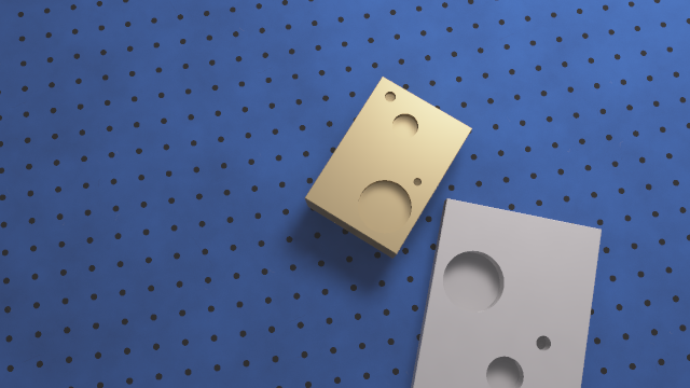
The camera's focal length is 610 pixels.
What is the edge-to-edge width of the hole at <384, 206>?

4 cm

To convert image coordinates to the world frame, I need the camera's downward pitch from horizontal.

80 deg

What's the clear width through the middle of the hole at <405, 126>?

2 cm

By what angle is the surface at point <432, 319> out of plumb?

89 deg

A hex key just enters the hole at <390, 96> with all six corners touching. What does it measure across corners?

1 cm

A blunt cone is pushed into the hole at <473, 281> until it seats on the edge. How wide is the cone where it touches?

5 cm

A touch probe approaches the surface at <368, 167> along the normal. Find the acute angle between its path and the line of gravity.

0 deg

